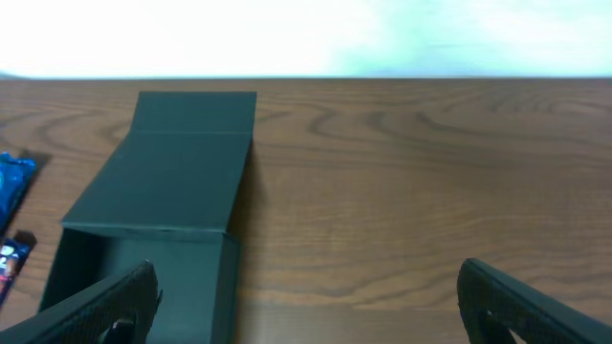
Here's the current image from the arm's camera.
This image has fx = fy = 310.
1. Check which of point column 403, row 318 and point column 311, row 144 is farther from the camera.
a) point column 403, row 318
b) point column 311, row 144
b
2. Would you say point column 26, row 299 sits under 60 cm away from the camera?
a) No
b) Yes
b
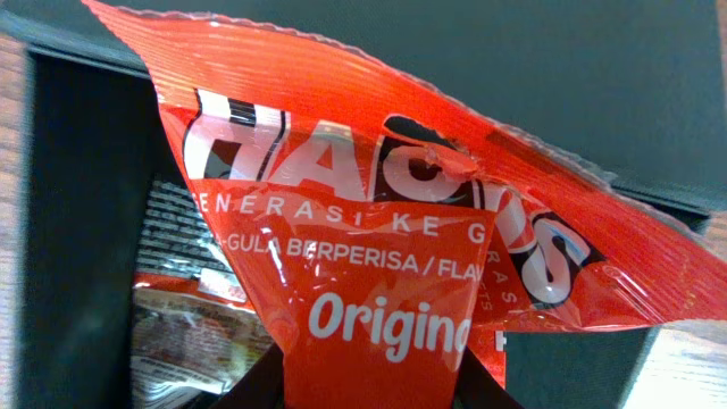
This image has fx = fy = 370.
3. Check which of point column 378, row 270 and point column 638, row 92 is farther from the camera.
a) point column 638, row 92
b) point column 378, row 270
a
4. Would you say point column 378, row 380 sits under 16 cm away from the camera?
a) No
b) Yes
b
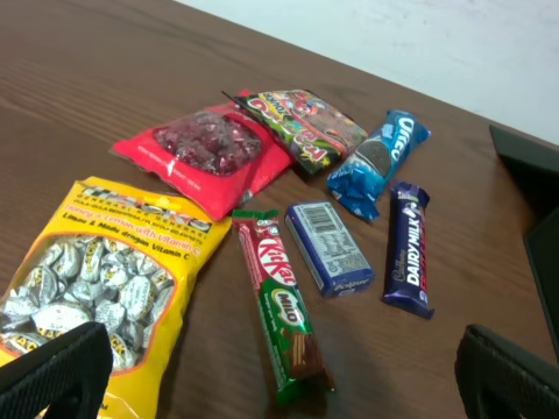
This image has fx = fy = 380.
5. Check which of point column 362, row 58 and point column 407, row 303 is farther from the camera.
a) point column 407, row 303
b) point column 362, row 58
b
6. Would you say point column 469, row 369 sits under 19 cm away from the camera?
a) No
b) Yes
b
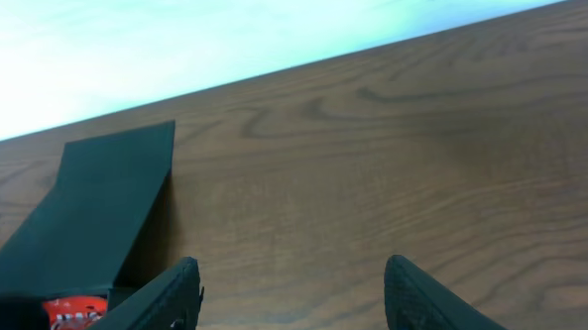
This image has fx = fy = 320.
7. Check which of point column 250, row 37 and point column 526, row 181 is farther from the camera.
a) point column 526, row 181
b) point column 250, row 37
b
8. Would you say point column 138, row 47 sits under 80 cm away from the camera?
a) Yes
b) No
a
